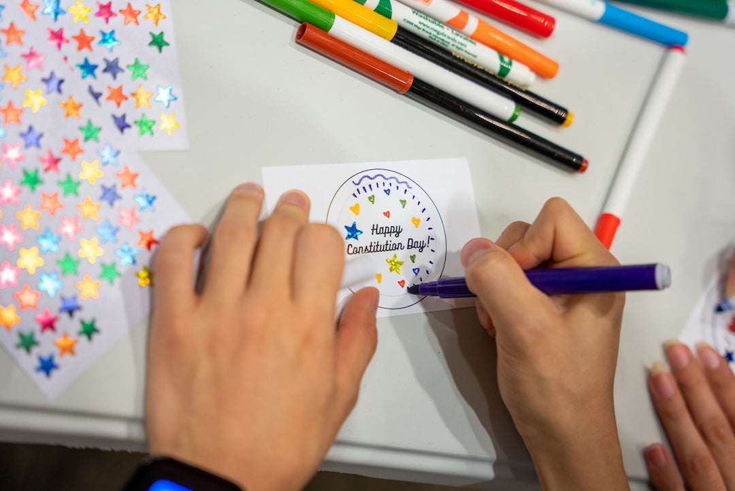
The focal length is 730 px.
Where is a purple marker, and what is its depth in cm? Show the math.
Location: (567, 280)
Opposite edges: (407, 289), (670, 276)
Size in pixels = √((670 - 407)² + (289 - 276)²) = 263 px
Physical size ≈ 12.7 cm
Depth = focal length × physical size / size in pixels = 730 × 12.7 / 263 = 35.3 cm
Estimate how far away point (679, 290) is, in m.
0.48
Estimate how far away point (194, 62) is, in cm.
40.2
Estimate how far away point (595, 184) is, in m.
0.47
